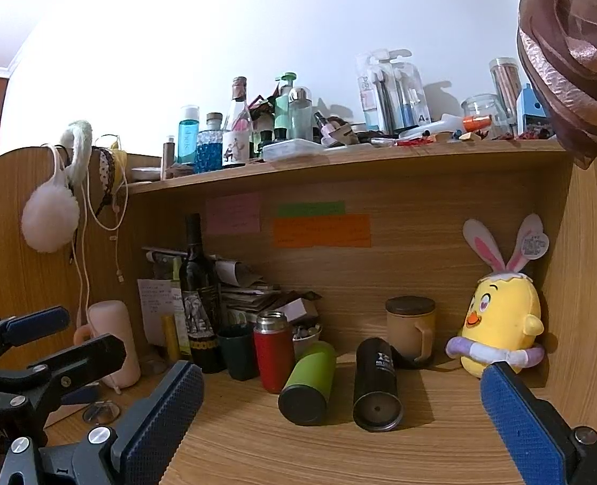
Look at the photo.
<question>Which is farther from the spot the photo was taken from, pixel (289, 180) or pixel (139, 411)?</question>
<answer>pixel (289, 180)</answer>
<question>How far does pixel (249, 429) lie from the point of view of this shot, in meters?</question>
<answer>0.396</answer>
<question>What's the camera's distance to pixel (585, 156), in meters?</question>
<answer>0.181</answer>
<question>Say which is more distant from the camera: pixel (363, 447) or pixel (333, 79).</question>
<answer>pixel (333, 79)</answer>
<question>Measure how far pixel (139, 411) and pixel (585, 156) are from each other. (in meters)</question>
<answer>0.314</answer>
<question>Please estimate how far pixel (209, 244) lies from pixel (249, 429). (in meters)</question>
<answer>0.480</answer>
<question>Estimate depth: pixel (209, 244). (in meters)</question>
<answer>0.780</answer>
<question>Pixel (333, 79) to pixel (363, 447), how far, in meters?</question>
<answer>0.669</answer>
